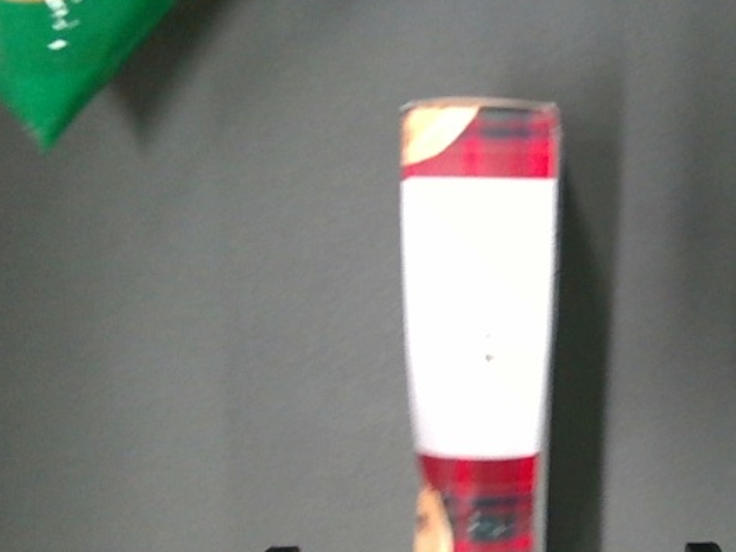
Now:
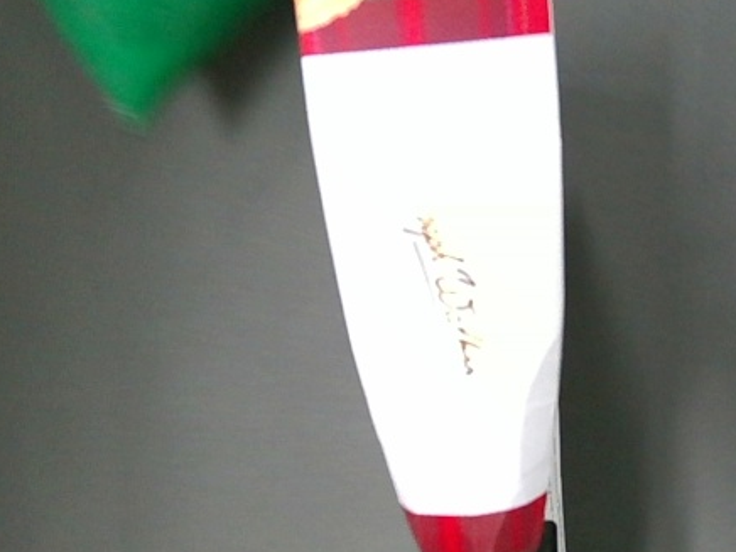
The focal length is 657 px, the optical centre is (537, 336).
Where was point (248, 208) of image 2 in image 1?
[167, 212]
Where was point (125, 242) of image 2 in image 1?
[59, 248]
